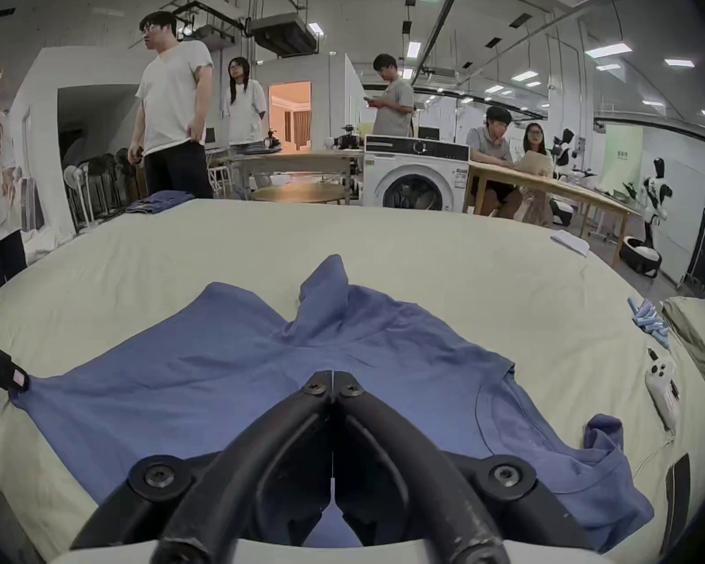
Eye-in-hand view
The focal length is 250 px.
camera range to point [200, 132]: 0.98 m
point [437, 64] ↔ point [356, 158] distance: 7.89 m
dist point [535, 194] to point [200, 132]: 2.57 m
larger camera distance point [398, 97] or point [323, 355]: Point [398, 97]
